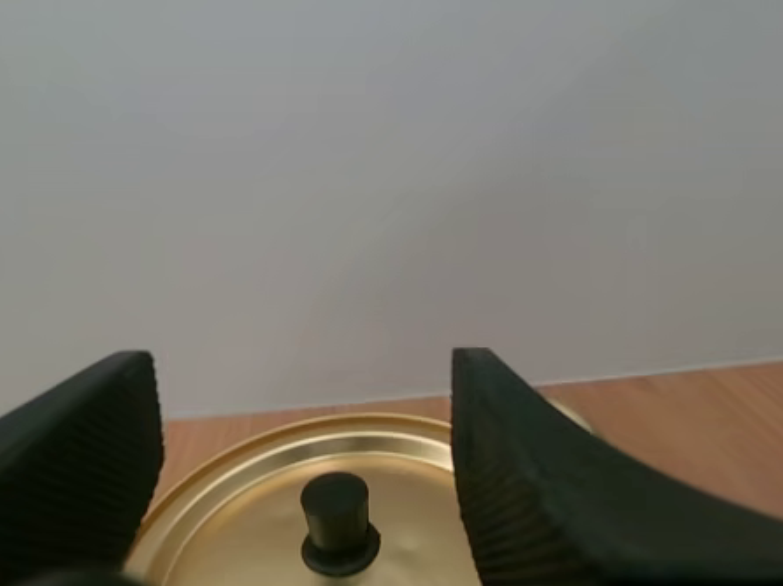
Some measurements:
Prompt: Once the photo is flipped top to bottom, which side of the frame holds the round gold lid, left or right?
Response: left

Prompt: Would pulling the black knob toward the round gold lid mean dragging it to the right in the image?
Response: no

